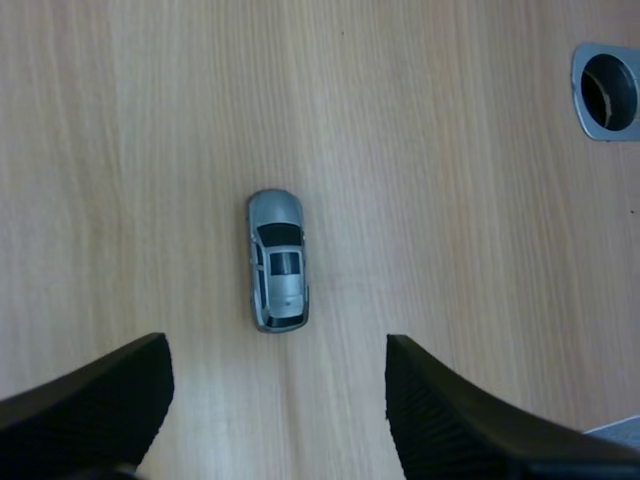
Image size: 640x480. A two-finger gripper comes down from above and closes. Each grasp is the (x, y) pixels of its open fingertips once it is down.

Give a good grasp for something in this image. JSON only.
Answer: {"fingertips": [[225, 260], [319, 260]]}

